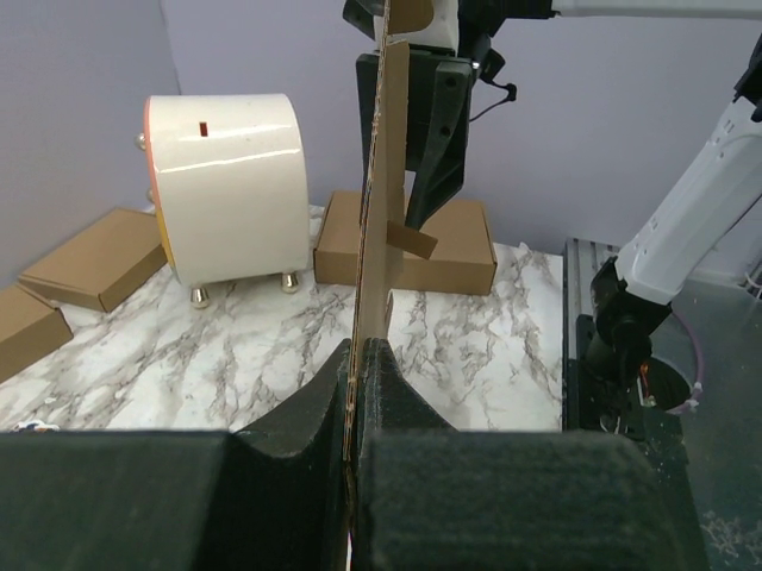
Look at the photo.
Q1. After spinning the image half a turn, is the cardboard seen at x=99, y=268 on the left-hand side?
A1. no

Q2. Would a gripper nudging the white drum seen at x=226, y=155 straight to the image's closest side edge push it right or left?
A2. left

